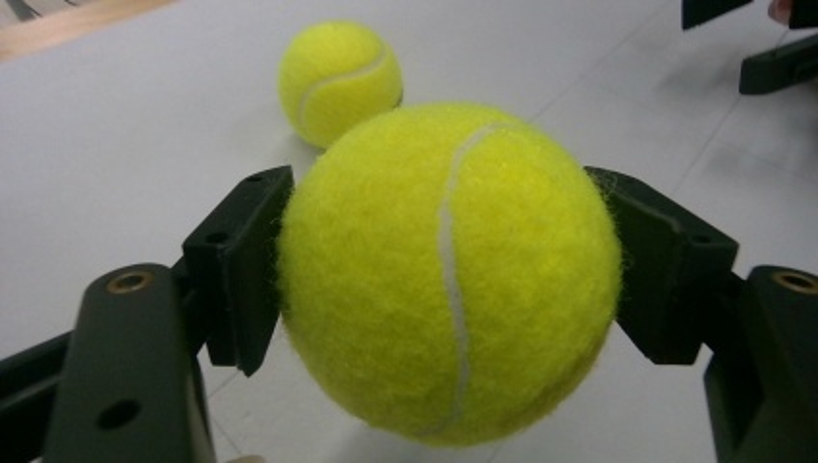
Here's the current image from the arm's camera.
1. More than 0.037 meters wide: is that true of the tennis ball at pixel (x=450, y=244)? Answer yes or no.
yes
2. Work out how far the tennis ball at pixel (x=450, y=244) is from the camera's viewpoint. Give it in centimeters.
about 6.8 centimeters
